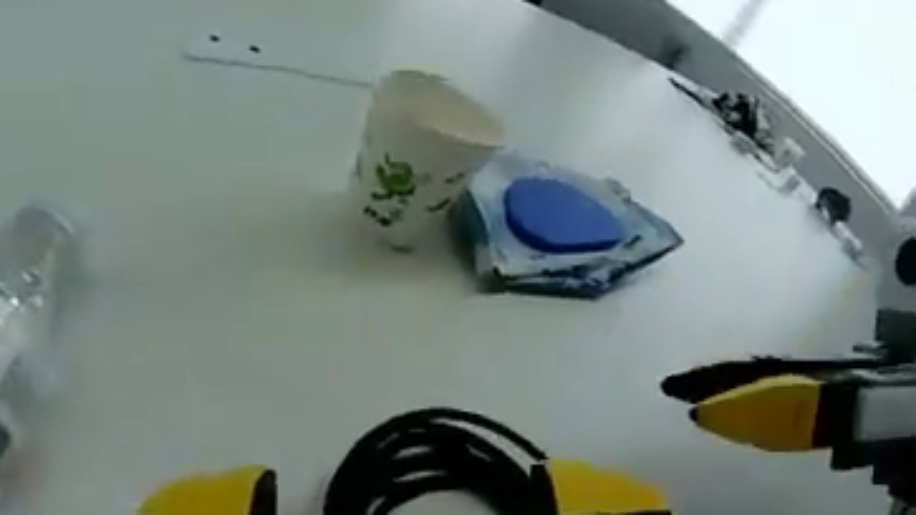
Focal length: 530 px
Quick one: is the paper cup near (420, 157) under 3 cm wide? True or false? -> False.
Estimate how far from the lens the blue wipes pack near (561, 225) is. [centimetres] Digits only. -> 36.3
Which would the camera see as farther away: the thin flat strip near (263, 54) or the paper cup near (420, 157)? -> thin flat strip
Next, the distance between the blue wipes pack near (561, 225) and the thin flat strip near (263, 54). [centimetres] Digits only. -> 27.0
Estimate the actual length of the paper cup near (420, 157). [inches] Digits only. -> 3.5
